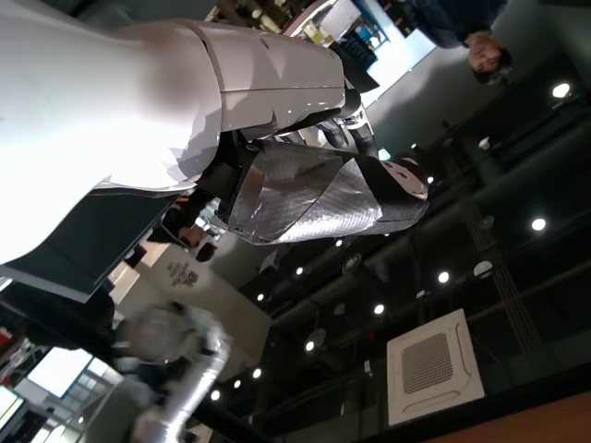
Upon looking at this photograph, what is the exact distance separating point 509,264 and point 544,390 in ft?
13.309

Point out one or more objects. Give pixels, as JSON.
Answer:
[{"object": "person", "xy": [485, 46]}]

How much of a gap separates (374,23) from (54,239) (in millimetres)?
6942

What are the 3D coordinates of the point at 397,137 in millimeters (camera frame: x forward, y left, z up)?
(6689, -1724, 1564)

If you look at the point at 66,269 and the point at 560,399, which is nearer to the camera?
the point at 66,269

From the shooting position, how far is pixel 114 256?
1.026 ft

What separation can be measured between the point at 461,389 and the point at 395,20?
5705 millimetres

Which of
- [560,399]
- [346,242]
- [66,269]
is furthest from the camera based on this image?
[346,242]

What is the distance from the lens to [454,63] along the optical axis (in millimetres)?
6089

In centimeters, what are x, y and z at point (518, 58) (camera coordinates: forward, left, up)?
(580.6, -345.5, 263.3)

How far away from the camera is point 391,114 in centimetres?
656.9

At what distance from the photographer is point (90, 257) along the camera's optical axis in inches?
11.76

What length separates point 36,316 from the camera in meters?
0.646

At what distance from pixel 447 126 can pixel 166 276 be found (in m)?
5.662

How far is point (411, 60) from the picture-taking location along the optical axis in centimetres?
625.8

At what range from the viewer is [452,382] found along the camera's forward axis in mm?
3086

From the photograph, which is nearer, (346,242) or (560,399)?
(560,399)

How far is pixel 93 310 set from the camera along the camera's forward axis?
2.465m
